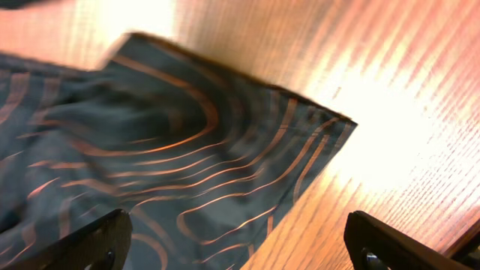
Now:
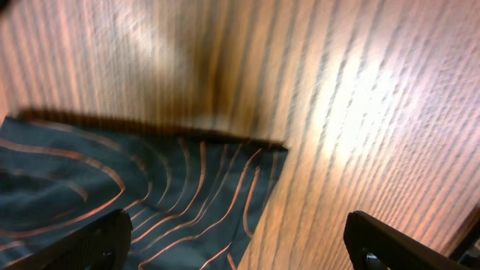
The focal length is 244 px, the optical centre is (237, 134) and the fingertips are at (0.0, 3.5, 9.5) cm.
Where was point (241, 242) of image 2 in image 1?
[286, 206]
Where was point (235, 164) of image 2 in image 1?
[308, 128]
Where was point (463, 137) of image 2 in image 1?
out of view
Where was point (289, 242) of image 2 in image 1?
[323, 216]
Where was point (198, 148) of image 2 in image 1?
[286, 103]
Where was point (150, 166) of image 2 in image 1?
[246, 110]
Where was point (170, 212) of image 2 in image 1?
[235, 163]
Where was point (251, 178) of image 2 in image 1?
[317, 144]
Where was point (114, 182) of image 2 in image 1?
[204, 119]
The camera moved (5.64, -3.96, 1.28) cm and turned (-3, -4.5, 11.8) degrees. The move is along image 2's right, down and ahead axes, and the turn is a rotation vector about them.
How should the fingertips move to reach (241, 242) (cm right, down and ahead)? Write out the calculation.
Match in image 1: (286, 206)
Lens distortion: small
Corrected for the turn = (286, 206) rotated by (3, 4.5, -11.8) degrees = (318, 180)
Disparity in x = 318 - 241 = 77 px
Pixels from centre = 318 - 237 = 81 px
Depth = (focal length × move right - pixels from centre × move ahead) / disparity = (244 × 5.64 - 81 × 1.28) / 77 = (1376.16 - 103.68) / 77 = 1272.48 / 77 = 16.5 cm
Right of the camera = (x - centre x) × depth / focal length = (241 - 237) × 16.5 / 244 = 0.3 cm
Down from the camera = (y - centre y) × depth / focal length = (242 - 134) × 16.5 / 244 = 7.3 cm
From the fingertips = (right, down, depth) - fingertips = (0.3, 7.3, 16.5) - (0.0, 3.5, 9.5) = (0.3, 3.8, 7.0) cm
Is that point where the fingertips would close? no
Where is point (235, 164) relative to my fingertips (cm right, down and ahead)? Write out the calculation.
Match in image 1: (308, 128)
Lens distortion: small
Corrected for the turn = (308, 128) rotated by (3, 4.5, -11.8) degrees = (325, 98)
Disparity in x = 325 - 235 = 90 px
Pixels from centre = 325 - 237 = 88 px
Depth = (focal length × move right - pixels from centre × move ahead) / disparity = (244 × 5.64 - 88 × 1.28) / 90 = (1376.16 - 112.64) / 90 = 1263.52 / 90 = 14.0 cm
Right of the camera = (x - centre x) × depth / focal length = (235 - 237) × 14.0 / 244 = -0.1 cm
Down from the camera = (y - centre y) × depth / focal length = (164 - 134) × 14.0 / 244 = 1.7 cm
From the fingertips = (right, down, depth) - fingertips = (-0.1, 1.7, 14.0) - (0.0, 3.5, 9.5) = (-0.1, -1.8, 4.5) cm
Is that point where the fingertips would close? no
